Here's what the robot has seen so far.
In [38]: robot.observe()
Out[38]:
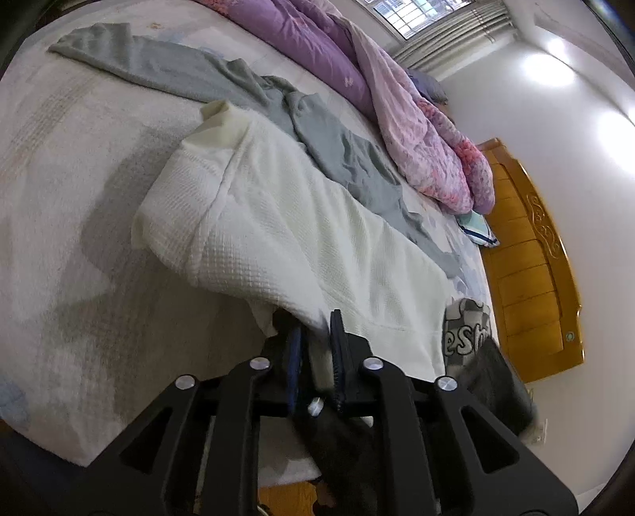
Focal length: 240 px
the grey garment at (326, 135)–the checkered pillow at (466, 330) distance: 54 centimeters
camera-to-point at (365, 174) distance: 48 centimeters
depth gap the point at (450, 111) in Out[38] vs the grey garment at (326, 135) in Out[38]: 167 centimeters
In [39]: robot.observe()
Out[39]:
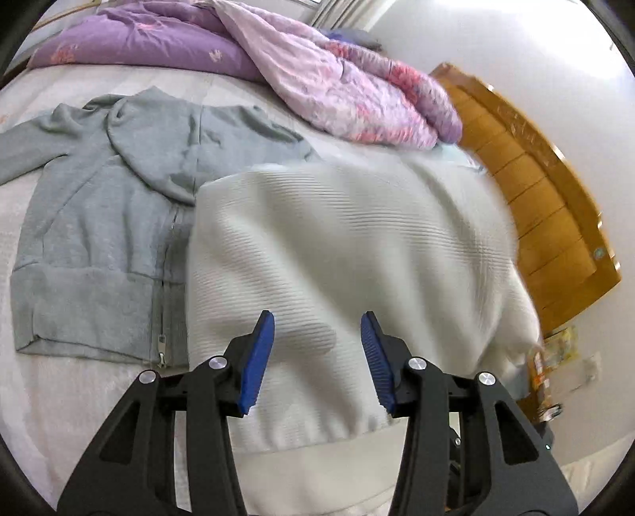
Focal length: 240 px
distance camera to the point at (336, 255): 15 centimeters
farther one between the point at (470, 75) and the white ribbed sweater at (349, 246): the point at (470, 75)
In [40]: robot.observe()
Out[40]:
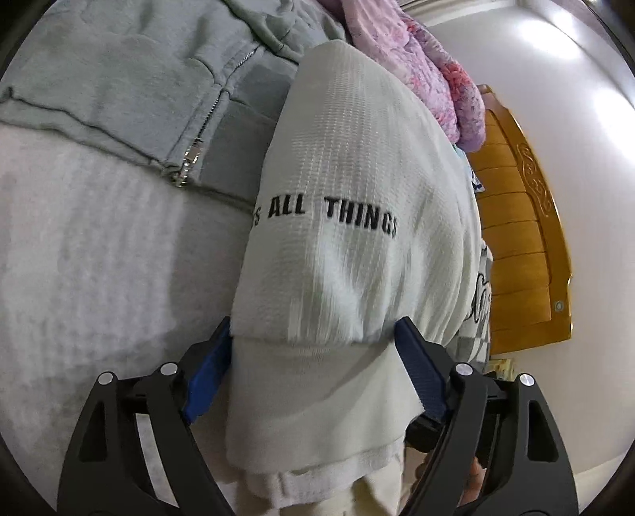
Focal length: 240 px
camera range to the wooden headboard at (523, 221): 92 centimeters
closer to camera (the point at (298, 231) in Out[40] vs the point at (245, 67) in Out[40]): the point at (298, 231) in Out[40]
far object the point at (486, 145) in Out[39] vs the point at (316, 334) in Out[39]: the point at (486, 145) in Out[39]
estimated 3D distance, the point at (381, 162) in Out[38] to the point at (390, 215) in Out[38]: 14 centimeters
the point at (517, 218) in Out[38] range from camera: 117 centimeters
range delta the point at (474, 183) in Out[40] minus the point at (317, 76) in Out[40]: 98 centimeters
